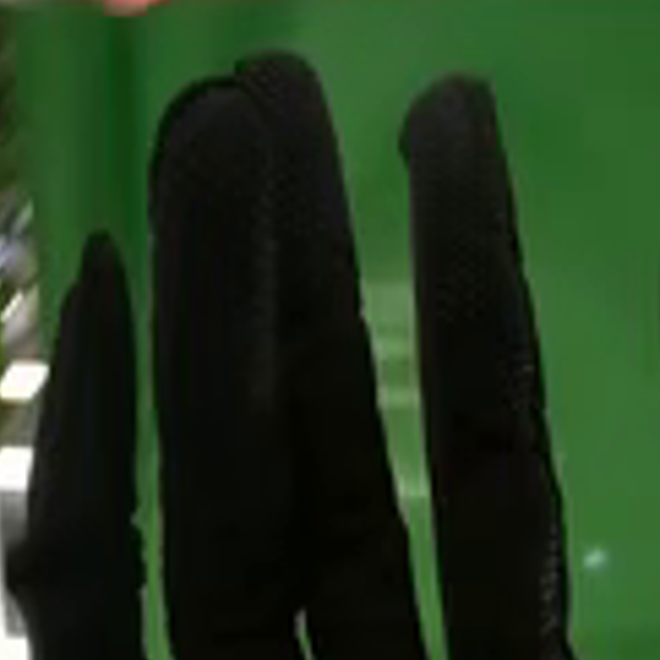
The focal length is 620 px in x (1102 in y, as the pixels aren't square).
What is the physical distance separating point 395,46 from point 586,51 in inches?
14.43

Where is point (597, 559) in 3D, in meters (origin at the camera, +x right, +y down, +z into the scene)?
(0.544, 0.264, 1.240)

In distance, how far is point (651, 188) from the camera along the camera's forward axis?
116.6 centimetres

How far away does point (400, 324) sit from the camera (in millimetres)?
1308

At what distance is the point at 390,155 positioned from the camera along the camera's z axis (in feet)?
4.24

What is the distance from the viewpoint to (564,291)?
1.21 m

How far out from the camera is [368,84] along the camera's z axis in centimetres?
129.5

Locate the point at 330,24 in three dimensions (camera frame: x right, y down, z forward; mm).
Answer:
(-1, -354, 1305)

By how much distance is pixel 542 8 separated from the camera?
3.973ft

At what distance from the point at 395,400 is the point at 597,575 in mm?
458

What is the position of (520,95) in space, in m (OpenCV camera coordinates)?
(0.372, -0.256, 1.222)

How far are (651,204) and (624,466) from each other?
28.9 cm

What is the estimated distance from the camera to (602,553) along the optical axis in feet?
4.06

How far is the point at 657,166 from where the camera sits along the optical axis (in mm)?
1162

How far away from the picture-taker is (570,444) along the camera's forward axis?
122.8cm
